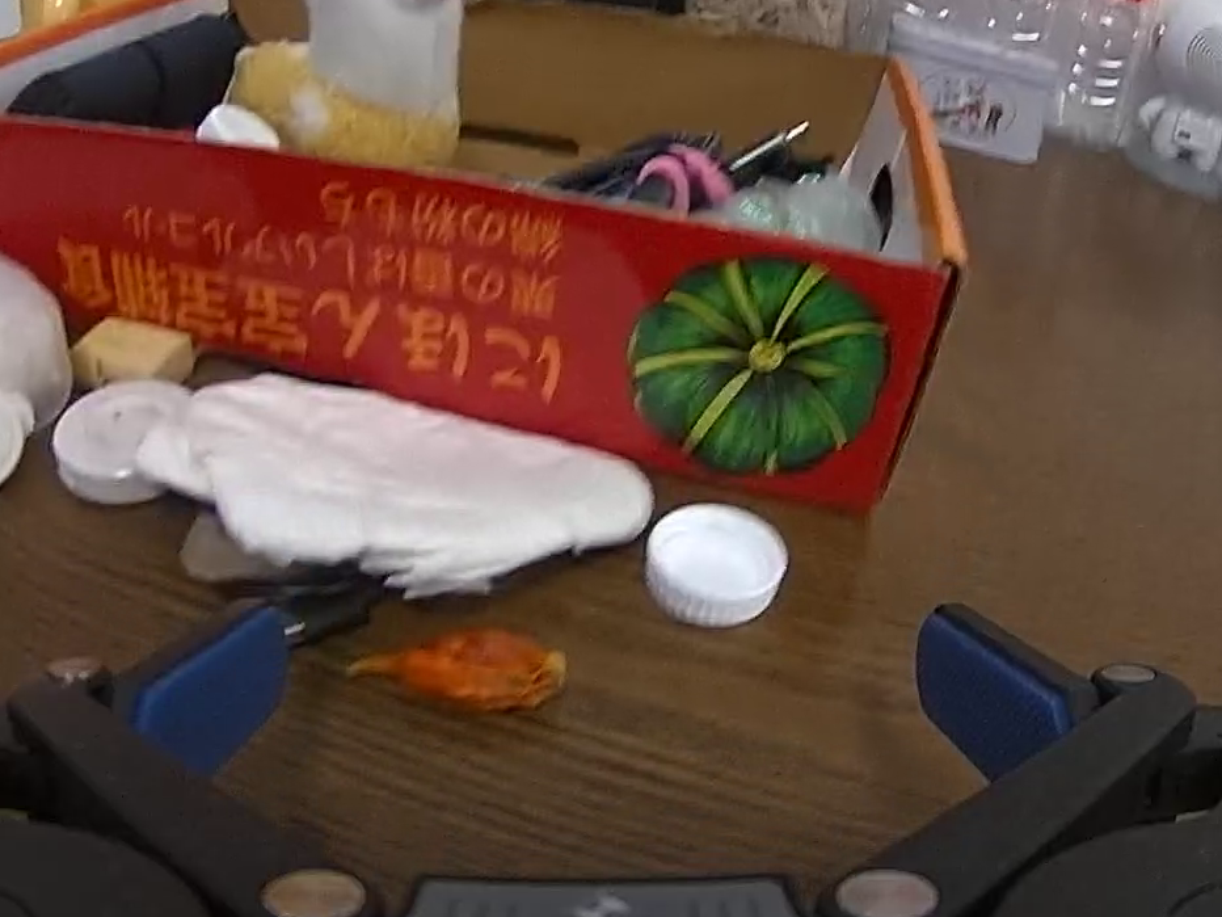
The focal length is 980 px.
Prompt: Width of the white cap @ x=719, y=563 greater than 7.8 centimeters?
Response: no

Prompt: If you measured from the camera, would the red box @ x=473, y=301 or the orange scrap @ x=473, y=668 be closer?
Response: the orange scrap

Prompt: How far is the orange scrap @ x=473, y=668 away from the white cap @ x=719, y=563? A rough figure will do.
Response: ~6 centimeters

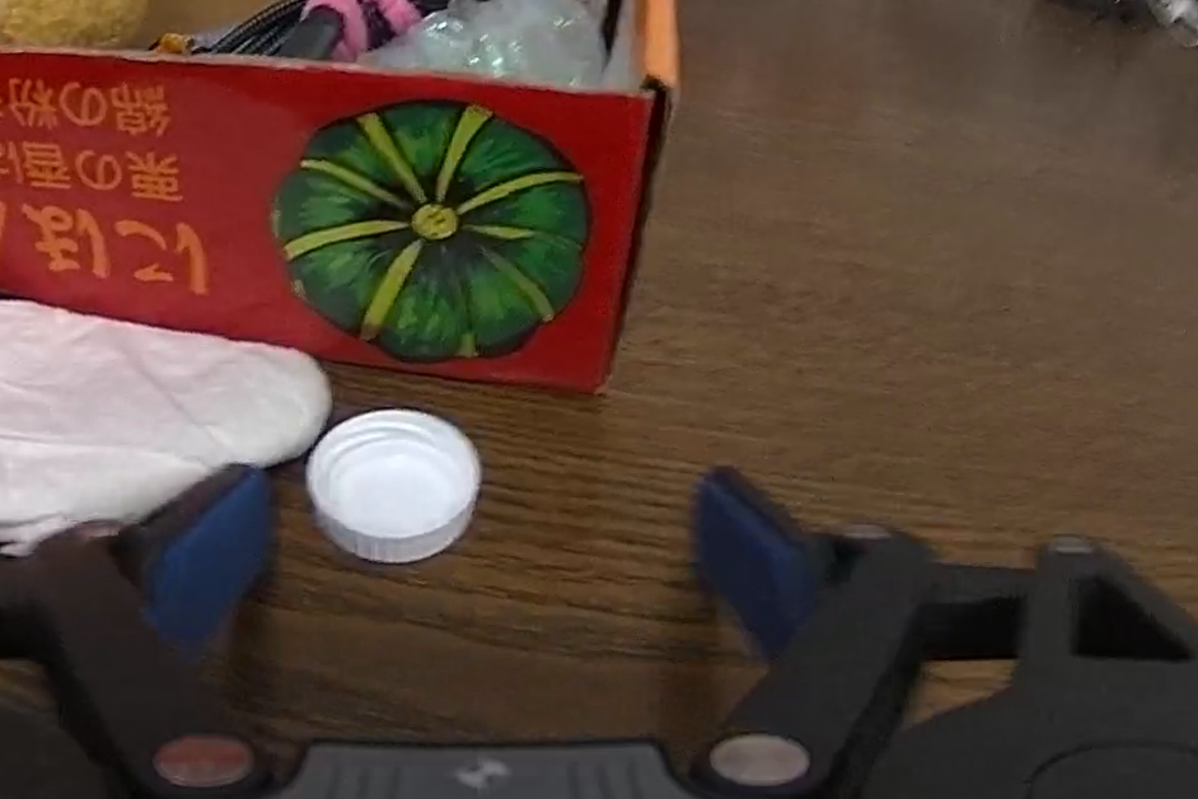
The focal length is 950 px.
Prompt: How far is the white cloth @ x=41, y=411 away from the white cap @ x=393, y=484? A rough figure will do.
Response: ~7 centimeters

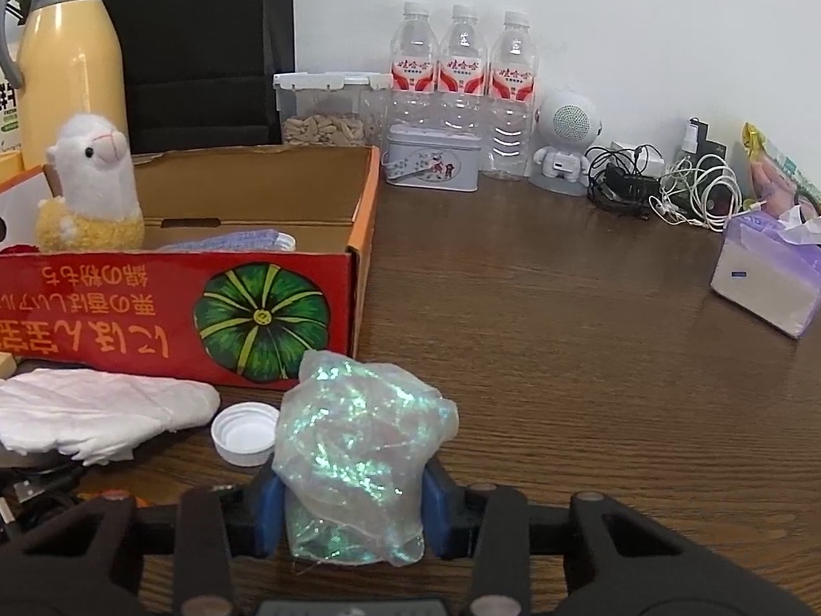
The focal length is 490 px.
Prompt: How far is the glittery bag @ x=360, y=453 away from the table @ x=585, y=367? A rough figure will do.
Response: ~18 centimeters

